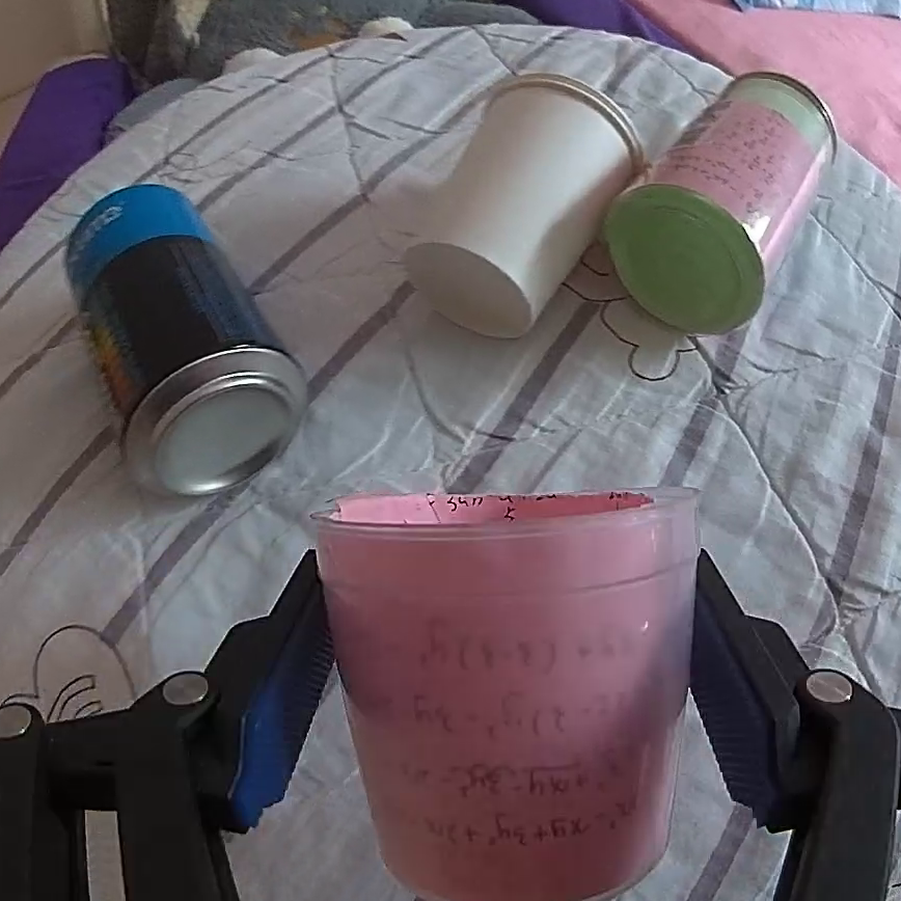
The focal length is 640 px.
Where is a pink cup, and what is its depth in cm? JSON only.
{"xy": [504, 699], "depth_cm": 7.9}
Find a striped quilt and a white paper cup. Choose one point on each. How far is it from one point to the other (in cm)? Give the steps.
Striped quilt: pixel (722, 461), depth ≈ 21.9 cm
White paper cup: pixel (526, 200), depth ≈ 22.0 cm
Difference in the image plane ≈ 11.6 cm
Depth difference = 22.0 - 21.9 = 0.1 cm
Total distance = √(difference in the image plane² + depth difference²) = √(11.6² + 0.1²) = 11.6 cm
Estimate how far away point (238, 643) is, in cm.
8.6
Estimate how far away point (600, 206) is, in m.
0.236
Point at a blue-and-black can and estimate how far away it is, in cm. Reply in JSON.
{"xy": [171, 327], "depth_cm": 17.3}
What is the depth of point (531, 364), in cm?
24.2
